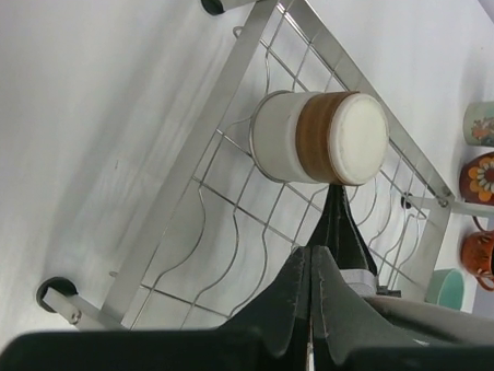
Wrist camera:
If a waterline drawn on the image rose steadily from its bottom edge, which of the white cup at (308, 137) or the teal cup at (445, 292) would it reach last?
The white cup

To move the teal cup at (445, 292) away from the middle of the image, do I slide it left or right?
Right

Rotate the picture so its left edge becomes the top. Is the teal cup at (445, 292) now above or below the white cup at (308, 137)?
Below

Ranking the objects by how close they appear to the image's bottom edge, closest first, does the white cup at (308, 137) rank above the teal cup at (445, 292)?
No

